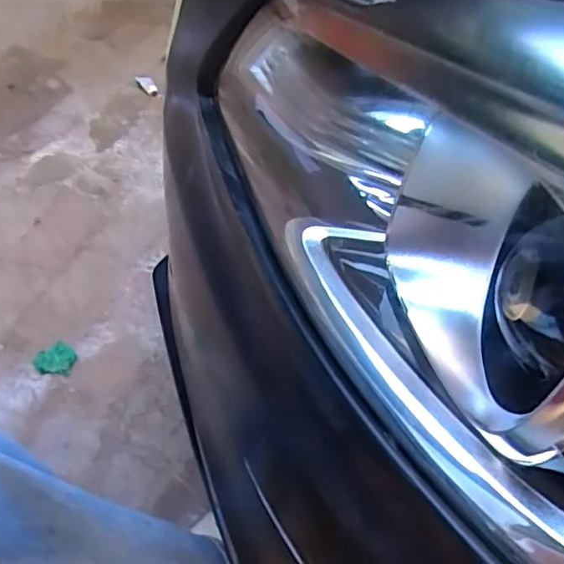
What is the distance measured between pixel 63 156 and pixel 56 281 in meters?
0.442

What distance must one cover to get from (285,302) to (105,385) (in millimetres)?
737

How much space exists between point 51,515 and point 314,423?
279 mm

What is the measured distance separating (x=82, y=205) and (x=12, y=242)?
0.173 m

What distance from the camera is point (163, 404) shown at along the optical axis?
918mm

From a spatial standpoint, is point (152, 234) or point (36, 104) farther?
point (36, 104)

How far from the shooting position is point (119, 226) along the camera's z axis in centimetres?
122.3

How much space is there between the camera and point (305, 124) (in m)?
0.289

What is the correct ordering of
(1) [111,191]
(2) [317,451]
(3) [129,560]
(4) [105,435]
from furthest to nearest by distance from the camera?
1. (1) [111,191]
2. (4) [105,435]
3. (3) [129,560]
4. (2) [317,451]

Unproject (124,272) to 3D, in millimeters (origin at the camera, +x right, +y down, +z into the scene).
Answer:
(-313, -18, 1133)

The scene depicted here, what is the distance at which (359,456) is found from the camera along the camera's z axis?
0.224 metres

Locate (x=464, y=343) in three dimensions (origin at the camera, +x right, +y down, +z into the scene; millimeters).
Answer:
(90, 30, 286)

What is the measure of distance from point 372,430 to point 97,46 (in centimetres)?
211.0

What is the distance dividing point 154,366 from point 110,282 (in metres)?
0.225

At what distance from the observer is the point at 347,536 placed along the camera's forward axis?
22.8 cm

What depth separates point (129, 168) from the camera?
142.9 cm

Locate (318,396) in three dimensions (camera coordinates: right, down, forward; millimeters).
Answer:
(15, 48, 244)

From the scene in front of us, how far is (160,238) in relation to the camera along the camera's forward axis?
3.958ft

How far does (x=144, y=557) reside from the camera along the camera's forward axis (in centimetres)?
47.2

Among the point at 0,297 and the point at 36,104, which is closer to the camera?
the point at 0,297

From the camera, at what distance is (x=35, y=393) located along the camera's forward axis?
919 millimetres

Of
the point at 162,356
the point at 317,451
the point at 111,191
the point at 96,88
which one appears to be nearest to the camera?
the point at 317,451

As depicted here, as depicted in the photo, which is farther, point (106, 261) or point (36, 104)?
point (36, 104)
